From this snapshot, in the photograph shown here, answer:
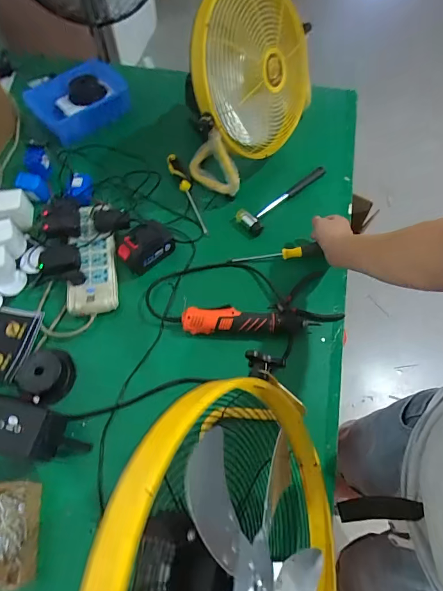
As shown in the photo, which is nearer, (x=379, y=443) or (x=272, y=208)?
(x=379, y=443)

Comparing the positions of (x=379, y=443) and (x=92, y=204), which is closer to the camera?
(x=379, y=443)

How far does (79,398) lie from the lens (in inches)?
27.49

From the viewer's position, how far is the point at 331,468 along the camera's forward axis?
2.047 feet

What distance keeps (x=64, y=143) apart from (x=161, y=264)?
518 mm

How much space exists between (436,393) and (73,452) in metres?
0.58

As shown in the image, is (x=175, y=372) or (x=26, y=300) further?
(x=26, y=300)

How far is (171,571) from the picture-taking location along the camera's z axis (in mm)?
373

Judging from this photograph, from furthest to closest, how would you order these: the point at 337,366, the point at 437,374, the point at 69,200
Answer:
1. the point at 437,374
2. the point at 69,200
3. the point at 337,366

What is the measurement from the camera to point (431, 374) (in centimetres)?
139.8

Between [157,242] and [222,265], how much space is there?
151 mm

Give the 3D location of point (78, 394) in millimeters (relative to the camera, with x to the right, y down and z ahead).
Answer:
(-269, 186, 701)

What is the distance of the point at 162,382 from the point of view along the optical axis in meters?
0.69

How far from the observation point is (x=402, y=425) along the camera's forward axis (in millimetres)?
549

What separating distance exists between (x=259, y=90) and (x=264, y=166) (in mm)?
178

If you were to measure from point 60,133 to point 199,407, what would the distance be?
984mm

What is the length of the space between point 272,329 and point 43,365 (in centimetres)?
43.0

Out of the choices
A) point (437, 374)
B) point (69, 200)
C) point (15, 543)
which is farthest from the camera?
point (437, 374)

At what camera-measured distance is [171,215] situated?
889 millimetres

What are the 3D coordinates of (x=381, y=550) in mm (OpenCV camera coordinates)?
(240, 384, 561)

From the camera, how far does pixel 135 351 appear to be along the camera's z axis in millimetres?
738

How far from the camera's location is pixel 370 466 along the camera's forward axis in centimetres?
62.7

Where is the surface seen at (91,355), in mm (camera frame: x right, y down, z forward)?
(-250, 116, 720)
